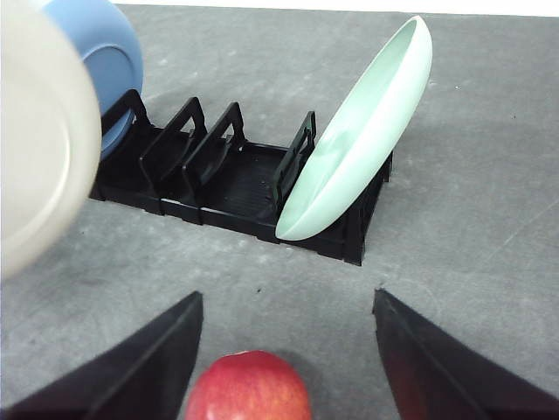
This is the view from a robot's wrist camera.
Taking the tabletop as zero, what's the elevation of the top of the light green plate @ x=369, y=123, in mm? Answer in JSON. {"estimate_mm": 175}
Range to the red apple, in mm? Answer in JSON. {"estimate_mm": 230}
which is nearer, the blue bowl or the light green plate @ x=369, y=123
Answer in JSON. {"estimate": "light green plate"}
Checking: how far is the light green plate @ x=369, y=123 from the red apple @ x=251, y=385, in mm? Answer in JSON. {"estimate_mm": 169}
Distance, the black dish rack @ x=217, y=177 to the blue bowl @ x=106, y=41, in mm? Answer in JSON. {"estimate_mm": 170}
